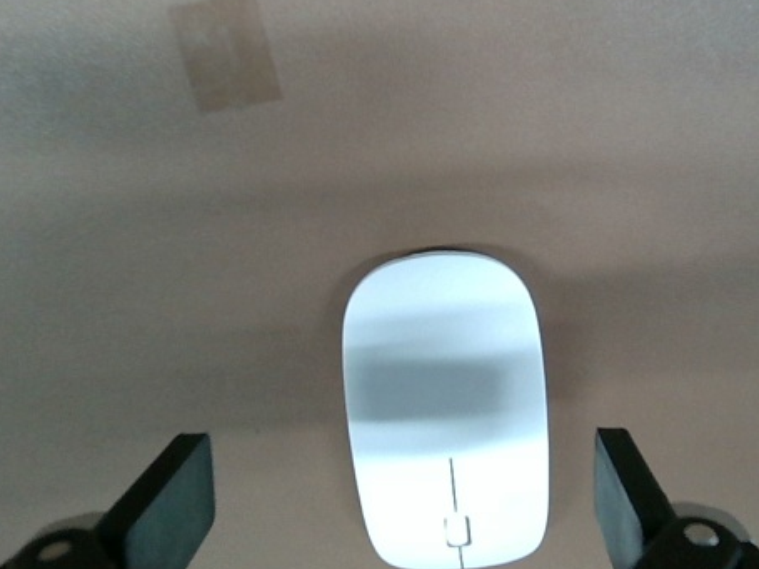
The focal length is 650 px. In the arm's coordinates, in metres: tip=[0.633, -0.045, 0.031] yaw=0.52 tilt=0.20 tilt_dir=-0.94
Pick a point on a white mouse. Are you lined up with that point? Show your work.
White mouse: at (444, 371)
Spot straight below the gripper: (409, 388)
Gap right in the image ~ 0.011 m
Gap up in the image ~ 0.004 m
Image right, in the arm's axes = (cos(yaw), sin(yaw)) = (cos(0.52), sin(0.52)) = (0.868, 0.497)
Image up, in the arm's axes = (-sin(yaw), cos(yaw)) = (-0.497, 0.868)
Move = gap right * image right + gap up * image up = 0.011 * (0.868, 0.497) + 0.004 * (-0.497, 0.868) = (0.008, 0.009) m
Goal = tip + move = (0.633, -0.045) + (0.008, 0.009) = (0.641, -0.036) m
Length of the move = sqrt(0.008**2 + 0.009**2) = 0.012 m
Lined up (within 0.02 m)? 0.012 < 0.02, so yes
